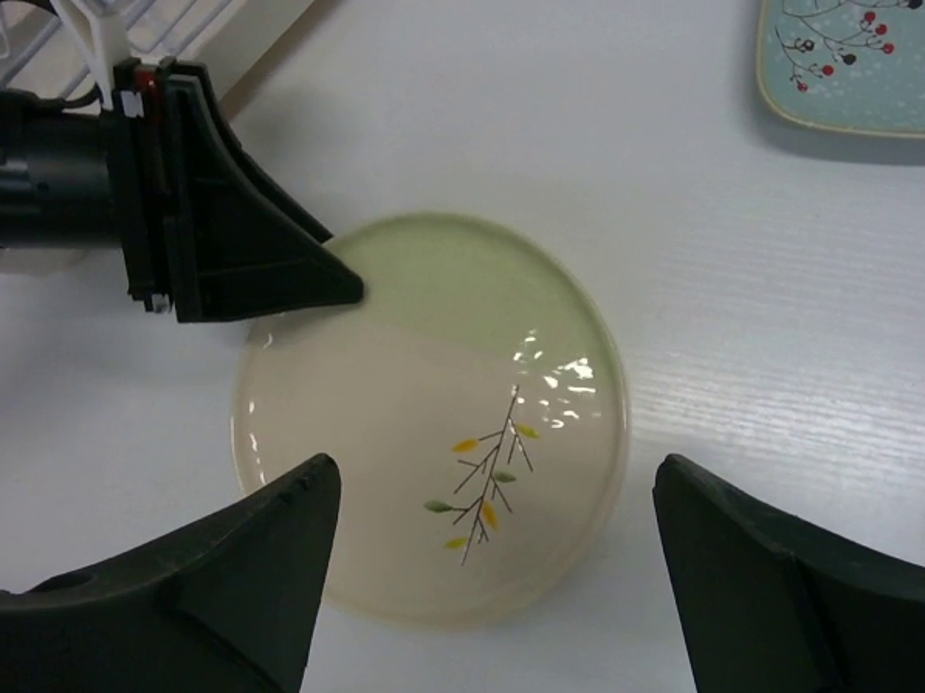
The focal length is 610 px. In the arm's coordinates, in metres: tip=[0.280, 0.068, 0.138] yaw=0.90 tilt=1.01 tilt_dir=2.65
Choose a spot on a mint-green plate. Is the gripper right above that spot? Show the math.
Mint-green plate: at (893, 68)
Where the gripper would land: (588, 468)
Error right in the image ~ 0.143 m
Error up in the image ~ 0.174 m
Image right, in the arm's axes = (cos(yaw), sin(yaw)) = (cos(0.90), sin(0.90)) = (0.622, 0.783)
Image up, in the arm's axes = (-sin(yaw), cos(yaw)) = (-0.783, 0.622)
Move = error right * image right + error up * image up = 0.143 * (0.622, 0.783) + 0.174 * (-0.783, 0.622) = (-0.047, 0.220) m
Goal = tip + move = (0.280, 0.068) + (-0.047, 0.220) = (0.233, 0.288) m
Length of the move = sqrt((-0.047)**2 + 0.220**2) = 0.225 m
Lined up (within 0.02 m)? 0.225 >= 0.02, so no
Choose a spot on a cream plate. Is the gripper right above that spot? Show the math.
Cream plate: at (462, 396)
Where the gripper would land: (588, 468)
Error right in the image ~ -0.064 m
Error up in the image ~ 0.037 m
Image right, in the arm's axes = (cos(yaw), sin(yaw)) = (cos(0.90), sin(0.90)) = (0.622, 0.783)
Image up, in the arm's axes = (-sin(yaw), cos(yaw)) = (-0.783, 0.622)
Move = error right * image right + error up * image up = -0.064 * (0.622, 0.783) + 0.037 * (-0.783, 0.622) = (-0.069, -0.027) m
Goal = tip + move = (0.280, 0.068) + (-0.069, -0.027) = (0.211, 0.041) m
Length of the move = sqrt((-0.069)**2 + (-0.027)**2) = 0.074 m
Lined up (within 0.02 m)? 0.074 >= 0.02, so no
